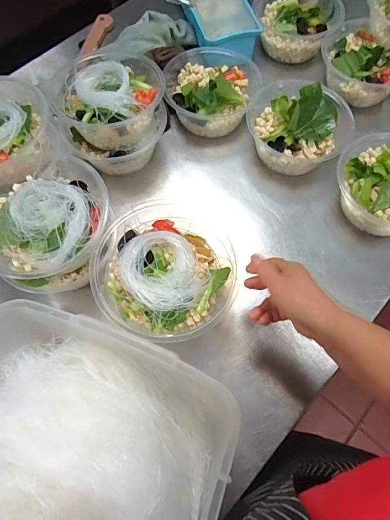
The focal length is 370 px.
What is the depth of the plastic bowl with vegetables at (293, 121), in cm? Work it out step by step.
Edge pixels: (246, 125), (355, 125)
True span ≈ 18.0 cm
Span in pixels = 355 - 246 = 109 px
Distance from the camera = focal length * true span / span in pixels = 370 * 18.0 / 109 = 61.1 cm
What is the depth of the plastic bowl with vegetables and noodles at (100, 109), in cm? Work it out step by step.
Edge pixels: (49, 96), (163, 96)
True span ≈ 17.6 cm
Span in pixels = 163 - 49 = 114 px
Distance from the camera = focal length * true span / span in pixels = 370 * 17.6 / 114 = 57.1 cm
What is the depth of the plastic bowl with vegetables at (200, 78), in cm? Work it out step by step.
Edge pixels: (165, 86), (262, 86)
True span ≈ 17.2 cm
Span in pixels = 262 - 165 = 97 px
Distance from the camera = focal length * true span / span in pixels = 370 * 17.2 / 97 = 65.6 cm
